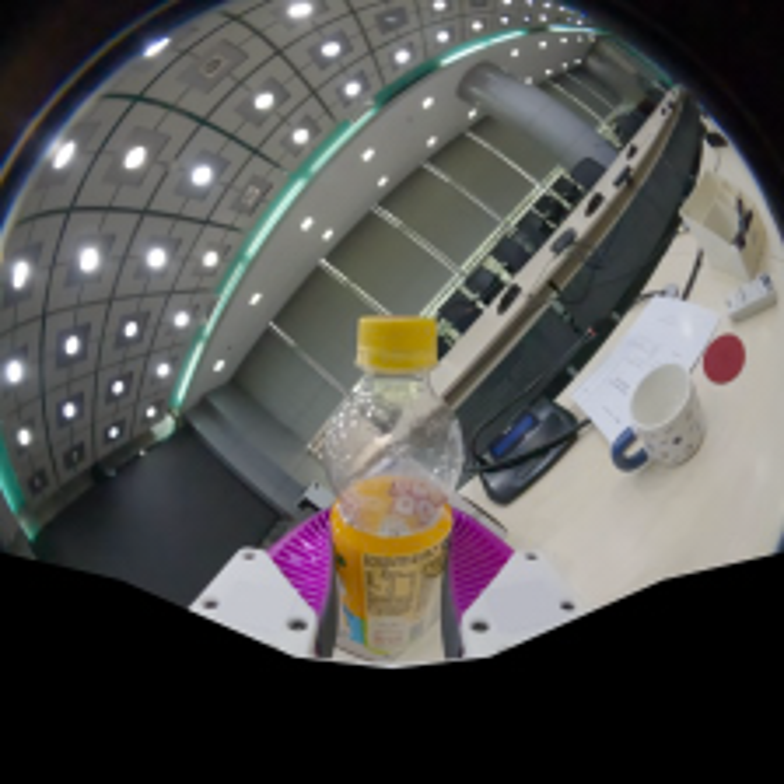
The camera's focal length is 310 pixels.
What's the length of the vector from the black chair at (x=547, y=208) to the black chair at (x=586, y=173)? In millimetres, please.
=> 2630 mm.
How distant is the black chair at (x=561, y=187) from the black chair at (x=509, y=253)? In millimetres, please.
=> 2496 mm.
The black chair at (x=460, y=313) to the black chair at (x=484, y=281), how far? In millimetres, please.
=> 695 mm.
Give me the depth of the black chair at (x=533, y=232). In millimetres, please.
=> 4227 mm.
